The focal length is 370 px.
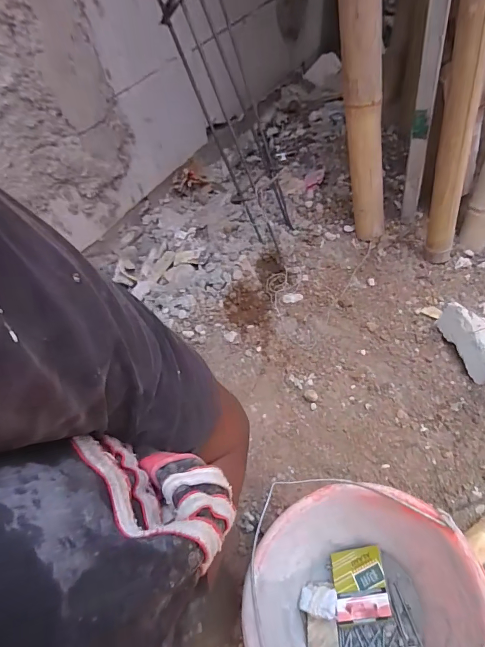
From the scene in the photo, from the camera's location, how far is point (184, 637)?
160mm

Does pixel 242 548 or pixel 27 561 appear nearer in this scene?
pixel 27 561

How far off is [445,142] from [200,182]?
1.910ft

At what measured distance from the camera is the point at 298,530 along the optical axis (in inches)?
15.43

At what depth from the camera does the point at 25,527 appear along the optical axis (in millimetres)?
110

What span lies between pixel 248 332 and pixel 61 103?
0.475 m

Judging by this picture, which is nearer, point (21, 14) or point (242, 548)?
point (242, 548)

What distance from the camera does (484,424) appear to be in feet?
1.764

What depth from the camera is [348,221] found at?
86.4 cm

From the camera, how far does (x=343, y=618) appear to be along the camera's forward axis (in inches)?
15.09

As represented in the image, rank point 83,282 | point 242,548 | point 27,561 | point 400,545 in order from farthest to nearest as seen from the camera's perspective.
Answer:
point 242,548 > point 400,545 > point 83,282 > point 27,561

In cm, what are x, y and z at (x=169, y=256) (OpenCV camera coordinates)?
(-15.1, -13.6, 89.1)

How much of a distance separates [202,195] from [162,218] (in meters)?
0.122

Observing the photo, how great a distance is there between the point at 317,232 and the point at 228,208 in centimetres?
22.7

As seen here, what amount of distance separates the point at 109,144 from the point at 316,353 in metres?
0.569

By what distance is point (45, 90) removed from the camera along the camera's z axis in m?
0.698

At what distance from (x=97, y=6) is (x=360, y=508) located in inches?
35.13

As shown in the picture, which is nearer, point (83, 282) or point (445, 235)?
point (83, 282)

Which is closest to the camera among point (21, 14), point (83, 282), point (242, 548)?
point (83, 282)

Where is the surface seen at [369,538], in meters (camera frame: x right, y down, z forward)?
(0.164, 0.277, 0.420)

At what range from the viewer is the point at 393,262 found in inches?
30.78

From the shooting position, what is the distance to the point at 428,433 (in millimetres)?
549

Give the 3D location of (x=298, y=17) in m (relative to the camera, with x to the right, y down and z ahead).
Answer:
(0.183, -0.865, 1.238)
